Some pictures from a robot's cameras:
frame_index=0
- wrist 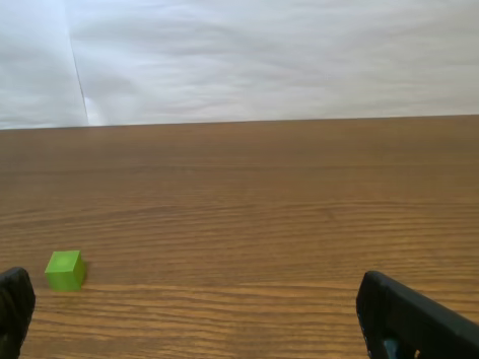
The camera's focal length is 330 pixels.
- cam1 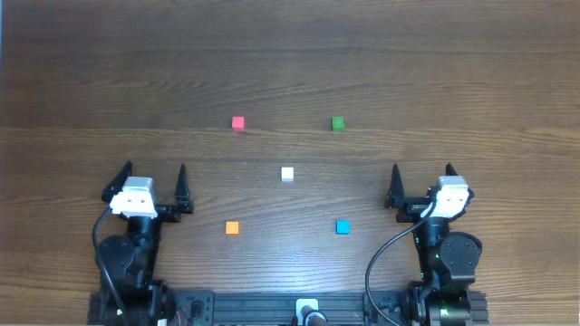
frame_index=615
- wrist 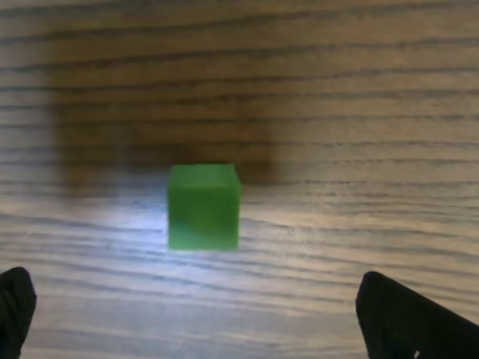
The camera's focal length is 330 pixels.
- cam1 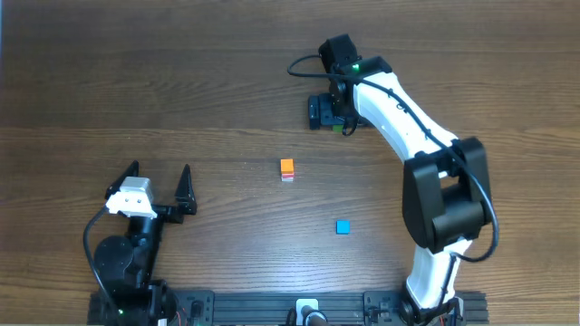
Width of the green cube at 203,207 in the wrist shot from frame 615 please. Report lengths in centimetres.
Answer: 2.6 cm
